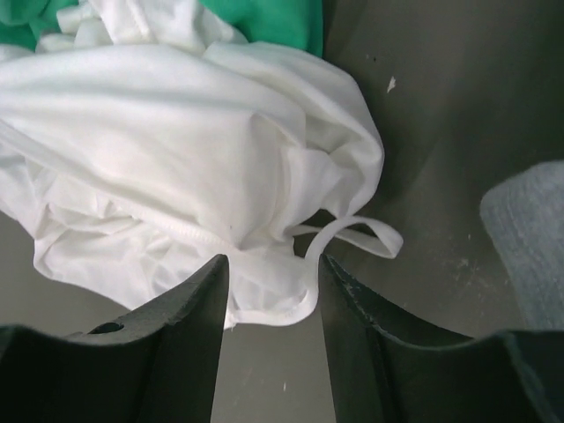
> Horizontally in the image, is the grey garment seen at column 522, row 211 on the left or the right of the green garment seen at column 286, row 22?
right
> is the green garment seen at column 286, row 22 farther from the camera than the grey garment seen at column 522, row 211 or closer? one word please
farther
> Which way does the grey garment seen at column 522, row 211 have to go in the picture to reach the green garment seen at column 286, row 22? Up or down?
up
